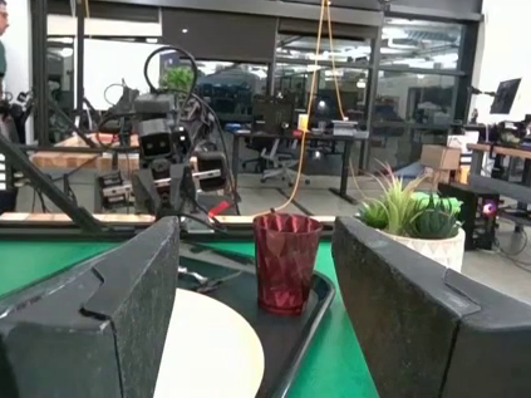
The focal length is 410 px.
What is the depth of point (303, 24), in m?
4.530
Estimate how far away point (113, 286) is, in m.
0.069
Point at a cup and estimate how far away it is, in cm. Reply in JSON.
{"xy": [281, 242], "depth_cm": 49.4}
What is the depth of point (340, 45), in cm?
469.3
